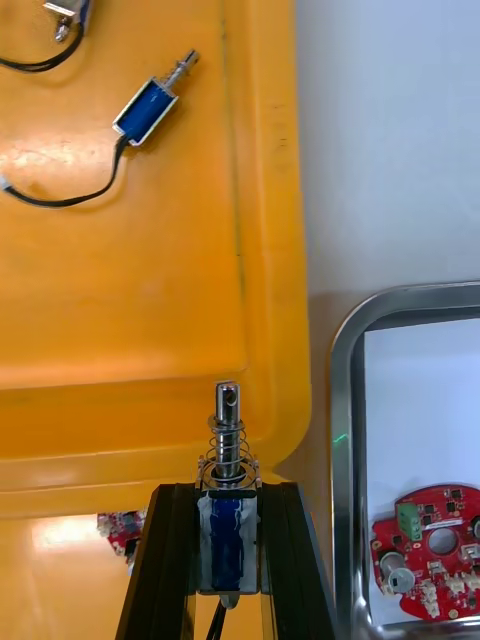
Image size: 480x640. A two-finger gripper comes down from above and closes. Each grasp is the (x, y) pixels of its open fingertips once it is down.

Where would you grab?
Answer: [[138, 78], [163, 155]]

